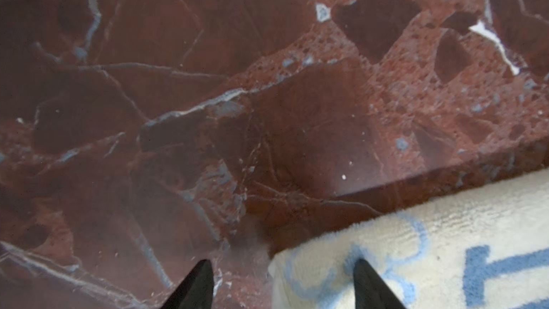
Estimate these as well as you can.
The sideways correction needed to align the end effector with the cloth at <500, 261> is 3.5 inches right.
